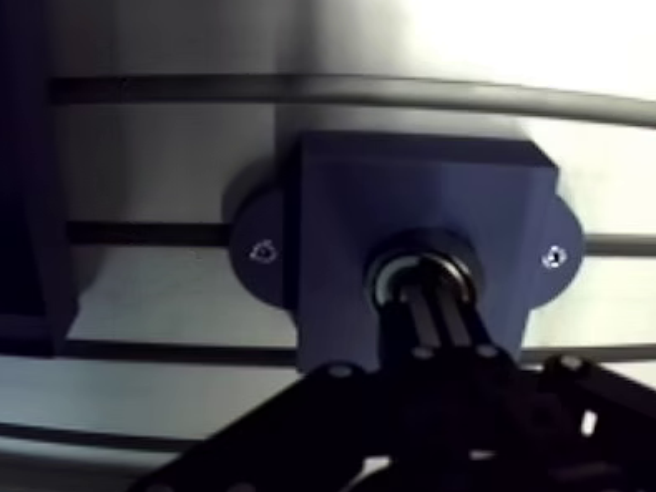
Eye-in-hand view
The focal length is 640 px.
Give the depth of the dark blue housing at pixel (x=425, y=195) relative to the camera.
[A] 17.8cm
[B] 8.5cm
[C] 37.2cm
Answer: [A]
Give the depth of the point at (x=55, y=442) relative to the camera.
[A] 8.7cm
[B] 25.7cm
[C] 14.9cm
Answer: [B]
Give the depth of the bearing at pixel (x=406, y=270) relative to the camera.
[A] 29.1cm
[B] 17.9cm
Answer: [B]
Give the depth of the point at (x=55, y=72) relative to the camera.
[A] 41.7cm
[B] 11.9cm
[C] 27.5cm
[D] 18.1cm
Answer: [D]
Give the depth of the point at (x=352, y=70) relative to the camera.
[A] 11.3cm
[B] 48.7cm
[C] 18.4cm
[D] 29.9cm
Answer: [C]
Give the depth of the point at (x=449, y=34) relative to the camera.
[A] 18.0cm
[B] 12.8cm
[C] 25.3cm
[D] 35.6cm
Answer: [A]
